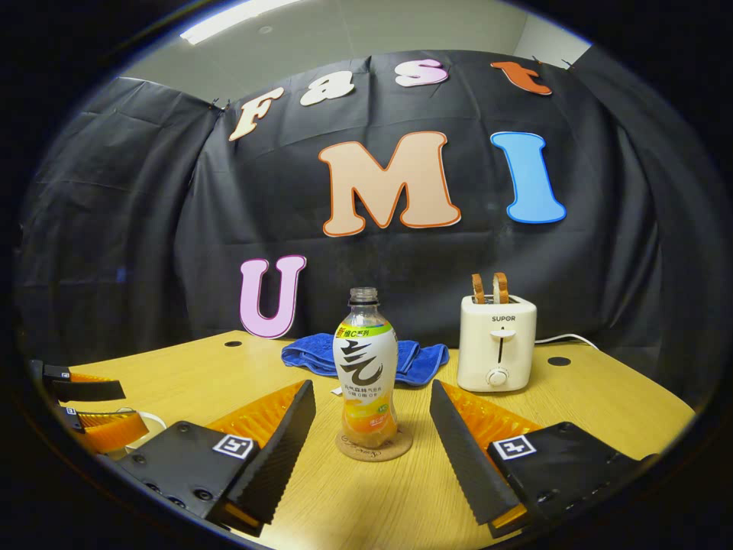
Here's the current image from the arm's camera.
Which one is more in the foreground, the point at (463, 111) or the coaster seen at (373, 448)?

the coaster seen at (373, 448)

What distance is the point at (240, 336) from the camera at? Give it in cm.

79.0 cm

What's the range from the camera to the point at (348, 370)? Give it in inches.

8.1 in

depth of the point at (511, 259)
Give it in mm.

526 mm

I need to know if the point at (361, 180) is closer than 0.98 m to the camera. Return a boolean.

true

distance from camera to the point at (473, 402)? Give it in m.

0.106 m

